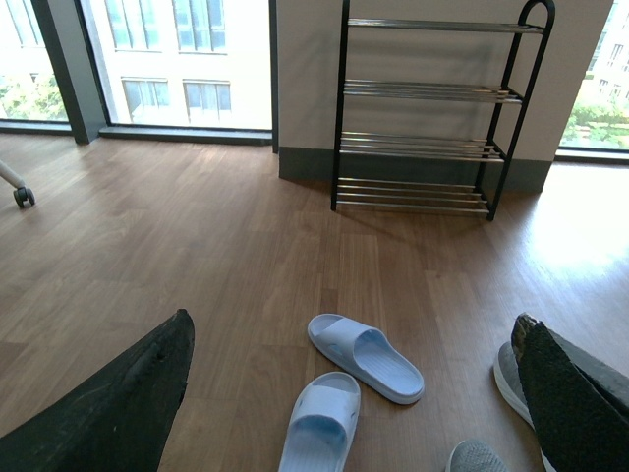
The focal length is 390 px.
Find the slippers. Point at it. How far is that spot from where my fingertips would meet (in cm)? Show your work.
Where the fingertips would meet: at (348, 323), depth ≈ 10.2 cm
Slippers: at (320, 425), depth ≈ 56.6 cm
Forward = object depth - fingertip depth = 56.6 - 10.2 = 46.4 cm
Right of the fingertips ≈ 0.1 cm
Down from the fingertips ≈ 24.5 cm
Distance = √(forward² + right² + down²) = √(46.4² + 0.1² + 24.5²) = 52.5 cm
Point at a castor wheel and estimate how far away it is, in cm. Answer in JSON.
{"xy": [19, 195], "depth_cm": 123.6}
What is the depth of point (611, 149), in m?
1.579
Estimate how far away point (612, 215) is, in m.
1.159
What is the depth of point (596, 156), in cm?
151.4
